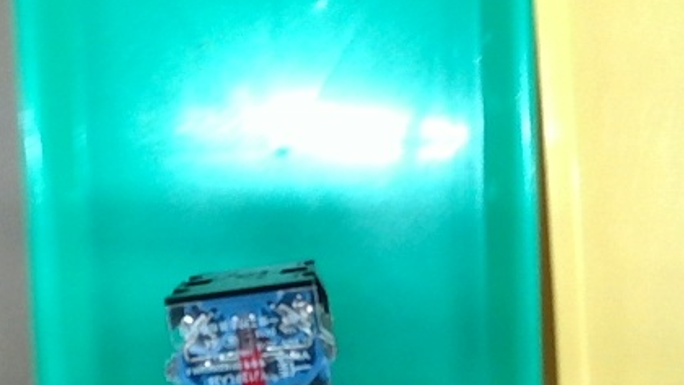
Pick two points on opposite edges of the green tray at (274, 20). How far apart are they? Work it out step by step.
Real size ≈ 24.9 cm
Edges: (24, 148), (537, 137)
Size in the image = √((537 − 24)² + (148 − 137)²) = 513 px
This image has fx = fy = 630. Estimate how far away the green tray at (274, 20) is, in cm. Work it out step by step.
Depth = focal length × real size / size in the image = 630 × 24.9 / 513 = 30.6 cm
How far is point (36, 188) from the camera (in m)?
0.31
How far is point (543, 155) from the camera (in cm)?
30.8
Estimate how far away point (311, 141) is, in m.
0.33
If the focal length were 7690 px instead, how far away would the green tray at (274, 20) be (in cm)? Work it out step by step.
Depth = focal length × real size / size in the image = 7690 × 24.9 / 513 = 373.3 cm
